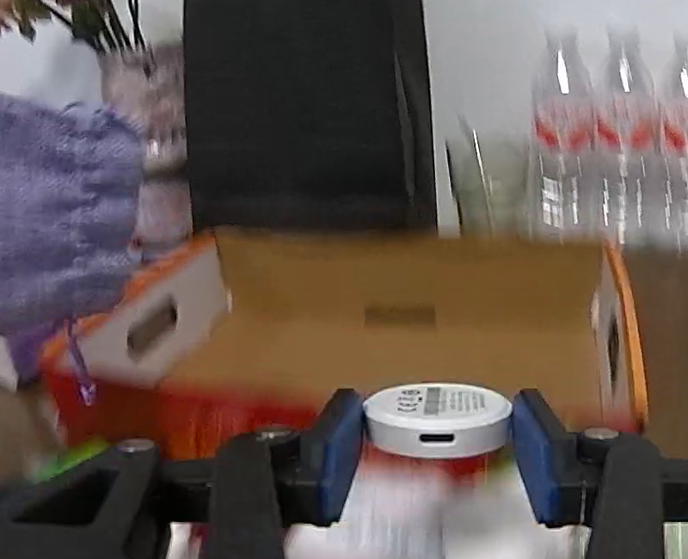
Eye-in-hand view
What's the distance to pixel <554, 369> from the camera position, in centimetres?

41.7 cm.

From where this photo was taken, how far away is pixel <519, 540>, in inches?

9.0 in.

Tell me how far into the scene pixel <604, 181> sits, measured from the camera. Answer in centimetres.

59.0 cm.

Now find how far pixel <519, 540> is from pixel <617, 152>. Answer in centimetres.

45.1 cm.

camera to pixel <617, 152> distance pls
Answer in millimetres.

567 mm.

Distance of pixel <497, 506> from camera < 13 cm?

No.

